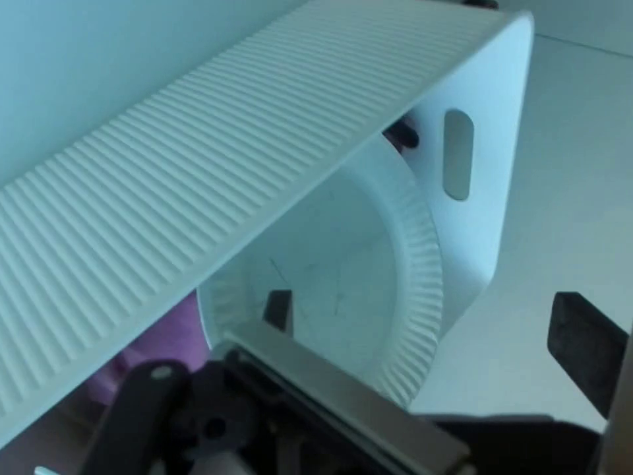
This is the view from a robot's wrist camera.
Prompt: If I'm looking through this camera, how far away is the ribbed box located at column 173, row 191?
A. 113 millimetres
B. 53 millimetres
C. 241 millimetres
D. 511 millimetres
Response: C. 241 millimetres

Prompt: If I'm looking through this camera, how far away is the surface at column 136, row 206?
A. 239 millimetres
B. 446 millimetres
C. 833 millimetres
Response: A. 239 millimetres

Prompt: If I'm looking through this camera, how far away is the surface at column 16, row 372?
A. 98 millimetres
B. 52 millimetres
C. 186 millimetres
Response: C. 186 millimetres

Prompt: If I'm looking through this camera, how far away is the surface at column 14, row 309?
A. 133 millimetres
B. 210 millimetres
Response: B. 210 millimetres

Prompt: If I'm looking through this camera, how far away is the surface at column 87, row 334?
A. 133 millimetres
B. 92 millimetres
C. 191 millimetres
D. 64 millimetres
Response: C. 191 millimetres

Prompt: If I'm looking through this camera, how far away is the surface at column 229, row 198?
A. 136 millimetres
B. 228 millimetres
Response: B. 228 millimetres

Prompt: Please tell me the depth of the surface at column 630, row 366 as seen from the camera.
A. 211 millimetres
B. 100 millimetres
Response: B. 100 millimetres

